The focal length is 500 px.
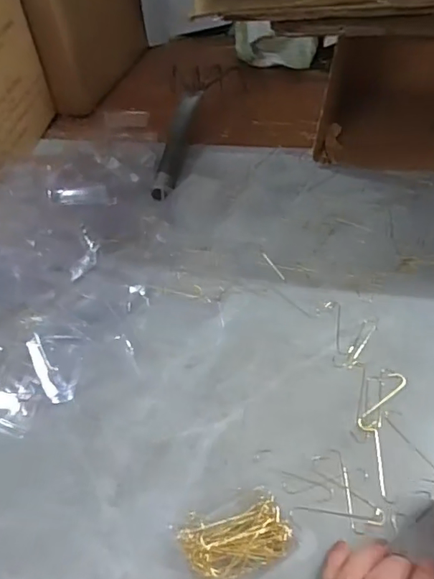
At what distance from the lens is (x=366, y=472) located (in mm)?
383

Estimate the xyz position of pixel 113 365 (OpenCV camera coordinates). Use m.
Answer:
(-0.096, 0.070, 0.470)

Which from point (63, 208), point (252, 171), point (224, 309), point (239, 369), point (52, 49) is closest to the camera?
point (239, 369)

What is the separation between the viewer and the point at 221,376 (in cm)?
44.9

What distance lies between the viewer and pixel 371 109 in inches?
27.14

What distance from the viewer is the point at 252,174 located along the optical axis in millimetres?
651

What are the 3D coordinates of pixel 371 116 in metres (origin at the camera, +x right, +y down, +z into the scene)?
(0.212, -0.237, 0.688)

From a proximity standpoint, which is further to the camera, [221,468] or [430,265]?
[430,265]

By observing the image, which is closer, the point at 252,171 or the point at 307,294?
the point at 307,294

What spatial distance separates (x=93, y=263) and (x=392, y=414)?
335mm

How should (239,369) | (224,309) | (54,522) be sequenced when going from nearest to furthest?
1. (54,522)
2. (239,369)
3. (224,309)

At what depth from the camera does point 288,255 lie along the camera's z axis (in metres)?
0.55

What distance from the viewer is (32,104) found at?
2.357ft

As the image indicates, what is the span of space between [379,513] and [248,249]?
0.30 m

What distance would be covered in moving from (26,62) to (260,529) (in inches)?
26.29

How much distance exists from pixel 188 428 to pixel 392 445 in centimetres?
16.5

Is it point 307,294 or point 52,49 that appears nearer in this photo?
point 307,294

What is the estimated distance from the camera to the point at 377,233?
0.56 m

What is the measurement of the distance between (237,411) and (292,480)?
0.07 m

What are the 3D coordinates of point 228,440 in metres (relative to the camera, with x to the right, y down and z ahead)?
(0.009, 0.123, 0.410)

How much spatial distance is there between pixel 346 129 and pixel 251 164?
14.1cm

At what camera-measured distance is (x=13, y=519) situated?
391 millimetres

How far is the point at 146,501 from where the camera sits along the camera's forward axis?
386 millimetres
